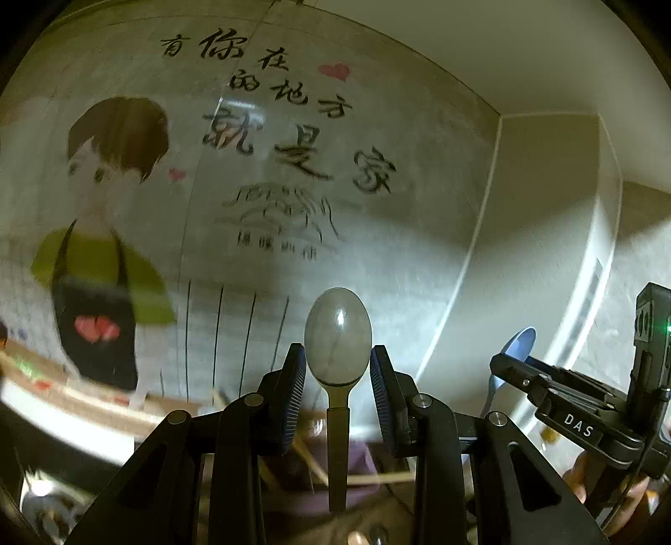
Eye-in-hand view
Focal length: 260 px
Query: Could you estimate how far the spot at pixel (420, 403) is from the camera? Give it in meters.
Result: 0.075m
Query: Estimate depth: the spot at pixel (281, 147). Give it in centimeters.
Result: 24.6cm
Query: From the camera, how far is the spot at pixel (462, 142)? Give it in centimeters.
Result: 30.9cm
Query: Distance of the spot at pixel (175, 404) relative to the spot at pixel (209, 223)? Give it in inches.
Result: 11.1in
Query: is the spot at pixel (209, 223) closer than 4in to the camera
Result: no
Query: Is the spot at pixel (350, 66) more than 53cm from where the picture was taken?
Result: no
